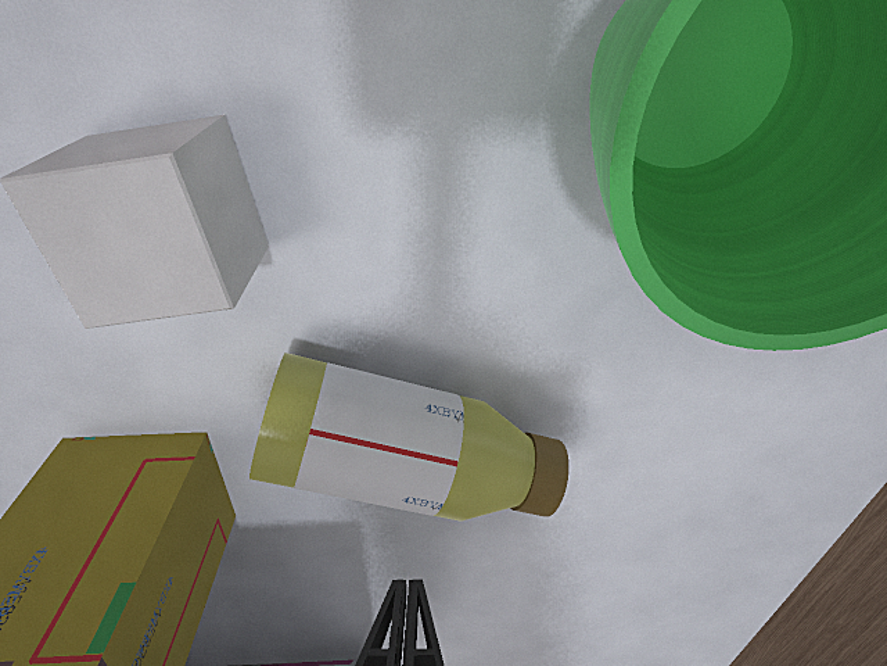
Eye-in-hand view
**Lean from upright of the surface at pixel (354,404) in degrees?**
~23°

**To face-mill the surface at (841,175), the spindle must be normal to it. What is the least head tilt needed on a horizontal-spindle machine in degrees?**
~12°

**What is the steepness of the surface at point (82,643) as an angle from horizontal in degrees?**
~90°

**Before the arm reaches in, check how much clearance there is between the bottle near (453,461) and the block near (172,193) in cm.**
~3 centimetres

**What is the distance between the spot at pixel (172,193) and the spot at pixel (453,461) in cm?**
~12 centimetres

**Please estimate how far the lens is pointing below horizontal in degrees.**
~57°

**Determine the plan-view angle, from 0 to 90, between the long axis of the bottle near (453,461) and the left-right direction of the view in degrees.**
~19°

